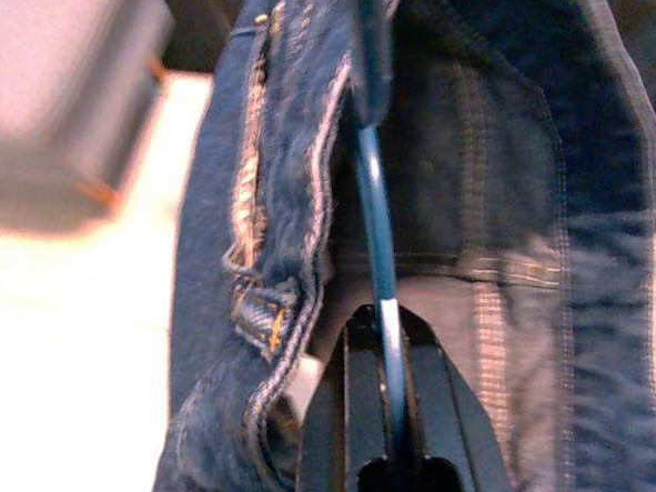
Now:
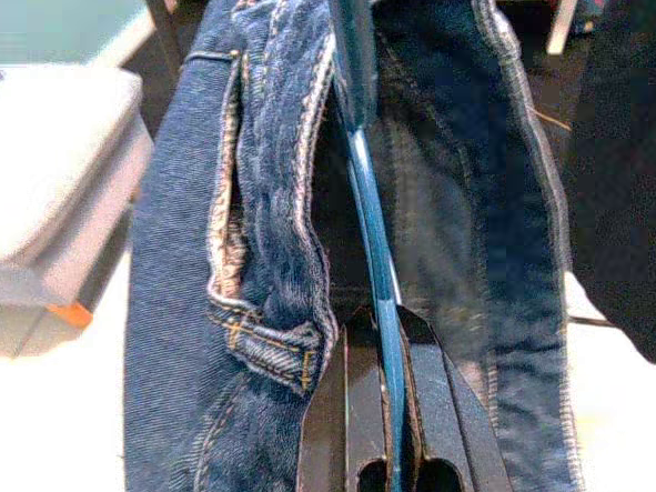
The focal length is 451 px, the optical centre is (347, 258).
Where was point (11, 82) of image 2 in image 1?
out of view
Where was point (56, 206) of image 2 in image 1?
[68, 76]
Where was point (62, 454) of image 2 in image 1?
[103, 323]
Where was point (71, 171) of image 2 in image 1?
[80, 36]
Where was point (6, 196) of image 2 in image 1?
[14, 63]
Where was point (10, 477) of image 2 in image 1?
[60, 339]
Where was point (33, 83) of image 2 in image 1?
out of view
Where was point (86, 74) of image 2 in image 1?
out of view
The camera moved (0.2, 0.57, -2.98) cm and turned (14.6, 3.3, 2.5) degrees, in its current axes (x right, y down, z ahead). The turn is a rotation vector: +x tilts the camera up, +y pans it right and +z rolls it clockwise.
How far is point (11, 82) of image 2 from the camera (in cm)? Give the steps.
In image 1: out of view, so can't triangulate
Depth ~ 92.8 cm
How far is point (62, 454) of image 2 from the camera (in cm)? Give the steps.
In image 1: (103, 323)
Lens distortion: small
Corrected for the turn = (103, 323) rotated by (-14.6, -3.3, -2.5) degrees = (53, 465)
Shift in y = 465 - 454 = 11 px
Pixels from centre = 465 - 258 = 207 px
Depth = (focal length * move down - pixels from centre * move ahead) / shift = (451 * 0.57 - 207 * (-2.98)) / 11 = (257.07 - (-616.86)) / 11 = 873.93 / 11 = 79.4 cm
